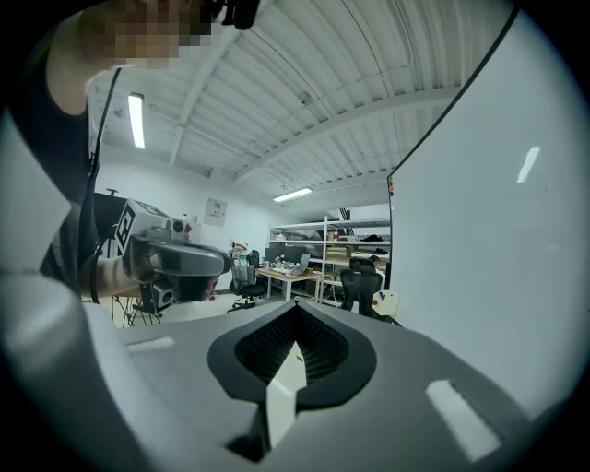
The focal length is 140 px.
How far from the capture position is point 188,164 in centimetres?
246.9

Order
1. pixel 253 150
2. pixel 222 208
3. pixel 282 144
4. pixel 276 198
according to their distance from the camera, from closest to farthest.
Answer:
pixel 282 144 < pixel 253 150 < pixel 222 208 < pixel 276 198

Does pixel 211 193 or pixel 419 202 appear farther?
pixel 211 193

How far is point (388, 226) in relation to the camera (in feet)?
8.581

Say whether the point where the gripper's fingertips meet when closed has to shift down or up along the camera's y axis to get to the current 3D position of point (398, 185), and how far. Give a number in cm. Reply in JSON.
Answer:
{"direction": "up", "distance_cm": 33.4}

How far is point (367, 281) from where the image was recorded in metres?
1.404

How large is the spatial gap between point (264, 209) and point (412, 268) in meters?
3.798

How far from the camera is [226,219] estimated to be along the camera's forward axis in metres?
3.025

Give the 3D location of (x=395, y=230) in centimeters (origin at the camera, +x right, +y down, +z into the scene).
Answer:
(58.3, -1.7, 73.2)

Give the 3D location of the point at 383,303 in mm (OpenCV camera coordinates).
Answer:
(468, 378, 636)

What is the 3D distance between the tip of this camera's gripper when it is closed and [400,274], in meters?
0.796

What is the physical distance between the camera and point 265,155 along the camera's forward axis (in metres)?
2.304

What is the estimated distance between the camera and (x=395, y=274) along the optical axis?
690mm

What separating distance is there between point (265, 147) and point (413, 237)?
2468 mm

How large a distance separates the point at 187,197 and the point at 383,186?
14.117ft

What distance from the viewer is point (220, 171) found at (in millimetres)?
2936

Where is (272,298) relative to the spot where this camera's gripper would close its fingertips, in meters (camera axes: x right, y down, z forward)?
(-0.575, 1.461, 2.964)

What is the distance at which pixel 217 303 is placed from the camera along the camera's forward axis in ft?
7.569

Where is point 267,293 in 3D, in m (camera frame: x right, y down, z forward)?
(-0.676, 1.378, 3.023)

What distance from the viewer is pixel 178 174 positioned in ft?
7.574

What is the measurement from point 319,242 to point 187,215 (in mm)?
2854

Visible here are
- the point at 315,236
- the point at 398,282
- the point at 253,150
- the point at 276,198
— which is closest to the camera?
the point at 398,282

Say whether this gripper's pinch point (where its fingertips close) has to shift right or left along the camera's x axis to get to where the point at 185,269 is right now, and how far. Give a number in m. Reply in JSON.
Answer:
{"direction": "left", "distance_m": 0.119}

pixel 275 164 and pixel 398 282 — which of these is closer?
pixel 398 282

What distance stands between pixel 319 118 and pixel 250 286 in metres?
2.769

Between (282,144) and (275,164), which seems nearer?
(282,144)

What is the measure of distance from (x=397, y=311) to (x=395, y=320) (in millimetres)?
56
